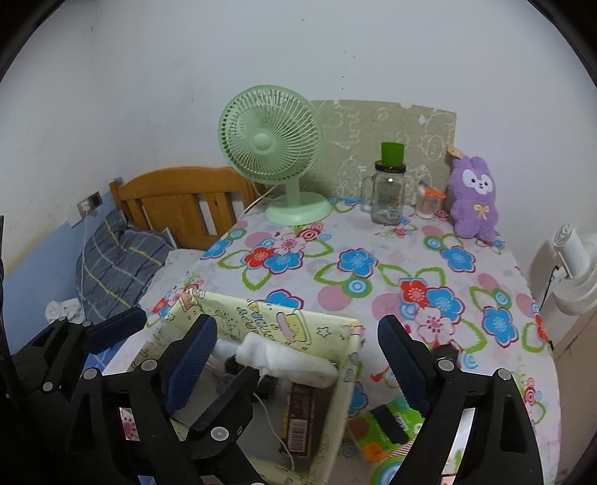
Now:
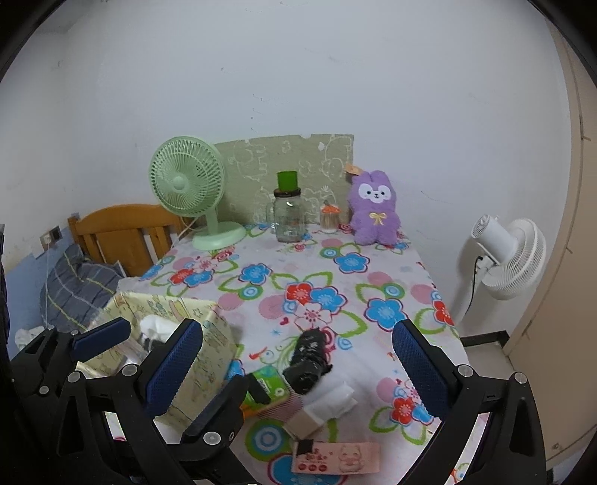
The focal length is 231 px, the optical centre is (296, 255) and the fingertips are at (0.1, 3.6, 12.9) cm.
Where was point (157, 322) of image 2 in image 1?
[268, 350]
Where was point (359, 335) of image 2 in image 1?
[481, 351]
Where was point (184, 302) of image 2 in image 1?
[304, 316]
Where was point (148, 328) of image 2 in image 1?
[252, 355]
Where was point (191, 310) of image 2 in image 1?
[314, 327]
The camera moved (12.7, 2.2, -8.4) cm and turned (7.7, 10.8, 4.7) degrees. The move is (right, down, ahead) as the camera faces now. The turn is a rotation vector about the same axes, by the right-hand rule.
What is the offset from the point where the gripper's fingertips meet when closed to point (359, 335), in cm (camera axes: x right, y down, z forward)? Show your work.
In image 1: (481, 351)
Lens distortion: too large to triangulate
Depth ≈ 33.5 cm
Right of the camera ≈ 9.8 cm
Down from the camera ≈ 12.4 cm
From the fingertips = (right, down, depth) - fingertips = (9.8, 12.4, 33.5) - (0.1, 3.6, 12.9) = (9.7, 8.8, 20.6) cm
Between the fingers? no
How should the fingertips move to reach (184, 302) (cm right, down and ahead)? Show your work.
In image 1: (304, 316)
Lens distortion: too large to triangulate
Depth ≈ 28.1 cm
Right of the camera ≈ -15.2 cm
Down from the camera ≈ 6.3 cm
From the fingertips = (right, down, depth) - fingertips = (-15.2, 6.3, 28.1) - (0.1, 3.6, 12.9) = (-15.3, 2.7, 15.2) cm
Between the fingers? no
